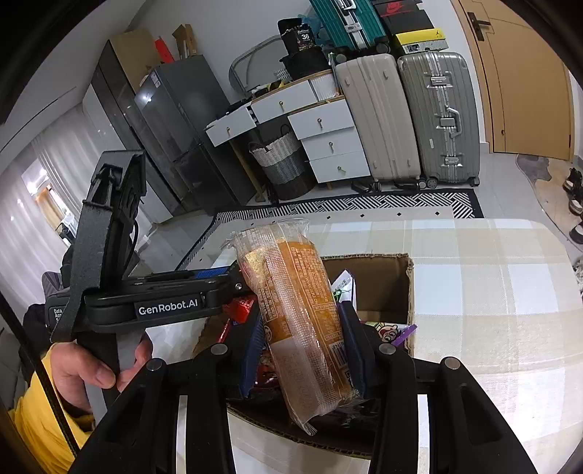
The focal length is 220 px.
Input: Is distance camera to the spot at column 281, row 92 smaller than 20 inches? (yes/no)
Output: No
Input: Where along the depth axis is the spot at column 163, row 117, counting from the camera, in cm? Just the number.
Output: 166.8
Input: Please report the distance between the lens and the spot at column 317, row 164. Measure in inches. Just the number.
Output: 66.4
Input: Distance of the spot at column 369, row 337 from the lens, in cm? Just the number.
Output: 9.0
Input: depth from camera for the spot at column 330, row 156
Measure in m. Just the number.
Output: 1.585
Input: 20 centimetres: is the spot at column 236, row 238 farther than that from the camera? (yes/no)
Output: No
